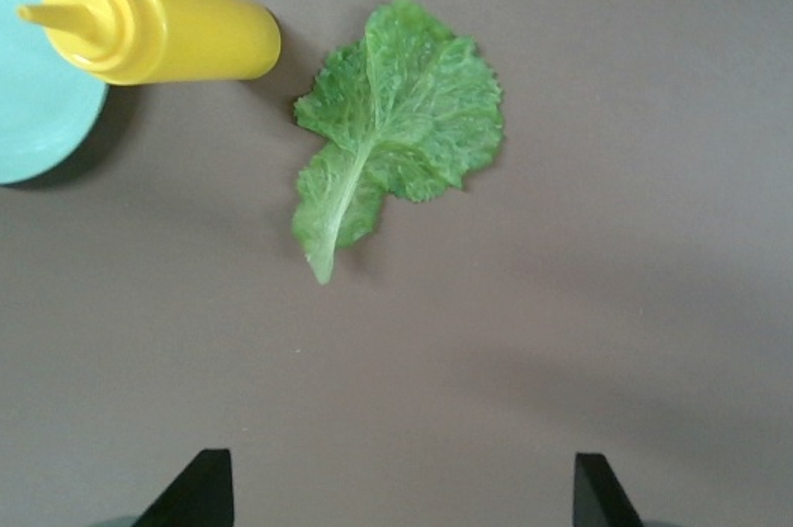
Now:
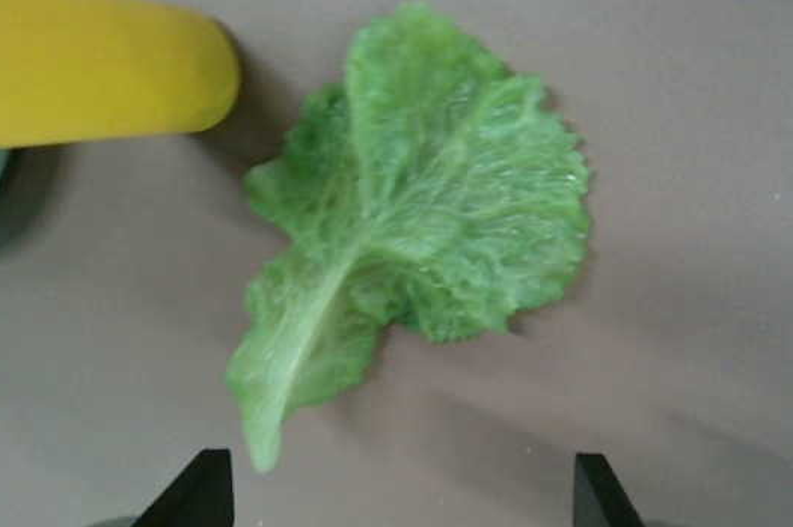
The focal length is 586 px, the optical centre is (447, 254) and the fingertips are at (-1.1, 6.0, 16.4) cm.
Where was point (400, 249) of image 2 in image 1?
[400, 139]
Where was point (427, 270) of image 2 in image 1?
[412, 153]
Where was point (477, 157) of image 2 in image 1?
[439, 84]
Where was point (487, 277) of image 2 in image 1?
[449, 152]
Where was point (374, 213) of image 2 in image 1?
[383, 119]
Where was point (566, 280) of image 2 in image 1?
[493, 152]
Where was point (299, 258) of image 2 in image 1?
[336, 151]
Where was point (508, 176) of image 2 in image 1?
[457, 95]
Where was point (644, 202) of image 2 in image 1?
[531, 106]
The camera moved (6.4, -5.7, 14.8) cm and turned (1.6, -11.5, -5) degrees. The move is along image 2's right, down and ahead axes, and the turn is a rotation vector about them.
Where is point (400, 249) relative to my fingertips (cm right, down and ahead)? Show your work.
Match in image 1: (400, 139)
Lens distortion: small
With the camera's turn undone = (400, 139) rotated by (-1.6, 11.5, 5) degrees = (527, 157)
Shift in x = 527 − 400 = 127 px
Pixels from centre = 527 − 447 = 80 px
Depth = (focal length × move right − pixels from centre × move ahead) / shift = (586 × 6.4 − 80 × 14.8) / 127 = (3750.4 − 1184) / 127 = 2566.4 / 127 = 20.2 cm
Right of the camera = (x − centre x) × depth / focal length = (400 − 447) × 20.2 / 586 = -1.6 cm
Down from the camera = (y − centre y) × depth / focal length = (249 − 254) × 20.2 / 586 = -0.2 cm
Offset = (right, down, depth) − fingertips = (-1.6, -0.2, 20.2) − (-1.1, 6.0, 16.4) = (-0.5, -6.2, 3.8) cm
Is that point where the fingertips would close? no
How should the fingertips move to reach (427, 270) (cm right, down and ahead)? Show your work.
Match in image 1: (412, 153)
Lens distortion: small
With the camera's turn undone = (412, 153) rotated by (-1.6, 11.5, 5) degrees = (538, 171)
Shift in x = 538 − 427 = 111 px
Pixels from centre = 538 − 447 = 91 px
Depth = (focal length × move right − pixels from centre × move ahead) / shift = (586 × 6.4 − 91 × 14.8) / 111 = (3750.4 − 1346.8) / 111 = 2403.6 / 111 = 21.7 cm
Right of the camera = (x − centre x) × depth / focal length = (427 − 447) × 21.7 / 586 = -0.7 cm
Down from the camera = (y − centre y) × depth / focal length = (270 − 254) × 21.7 / 586 = 0.6 cm
Offset = (right, down, depth) − fingertips = (-0.7, 0.6, 21.7) − (-1.1, 6.0, 16.4) = (0.4, -5.4, 5.3) cm
Is that point where the fingertips would close? no
